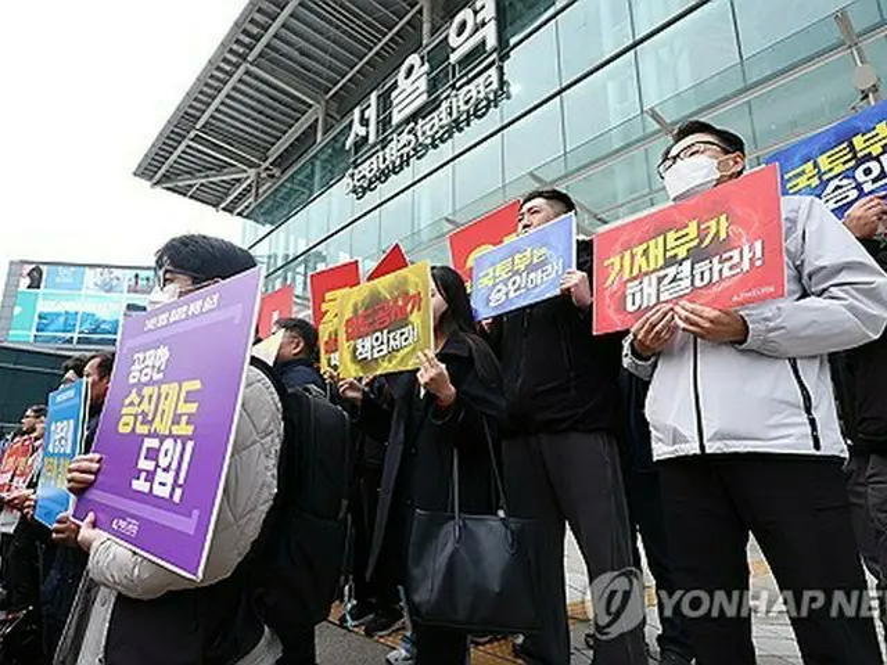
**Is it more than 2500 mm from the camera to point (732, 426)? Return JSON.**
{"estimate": false}

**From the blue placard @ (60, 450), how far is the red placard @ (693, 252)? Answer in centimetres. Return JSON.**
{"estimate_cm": 211.7}

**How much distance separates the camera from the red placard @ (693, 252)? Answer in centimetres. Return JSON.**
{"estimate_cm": 199.8}

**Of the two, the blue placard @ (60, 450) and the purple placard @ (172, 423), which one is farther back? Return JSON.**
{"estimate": "blue placard"}

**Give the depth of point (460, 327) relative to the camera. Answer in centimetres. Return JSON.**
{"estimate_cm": 277.3}

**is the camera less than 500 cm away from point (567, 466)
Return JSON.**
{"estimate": true}

